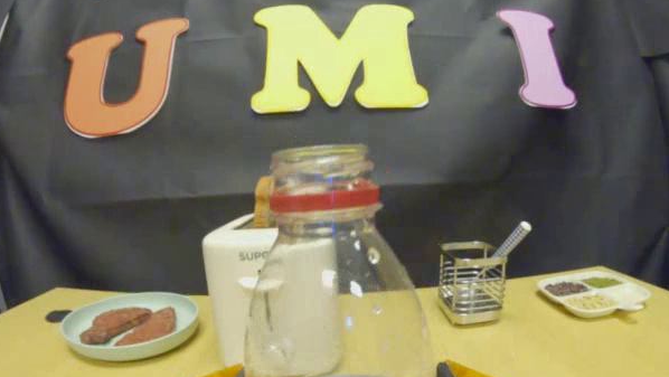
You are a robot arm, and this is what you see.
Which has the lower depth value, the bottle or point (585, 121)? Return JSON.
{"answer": "bottle"}
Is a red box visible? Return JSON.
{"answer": false}
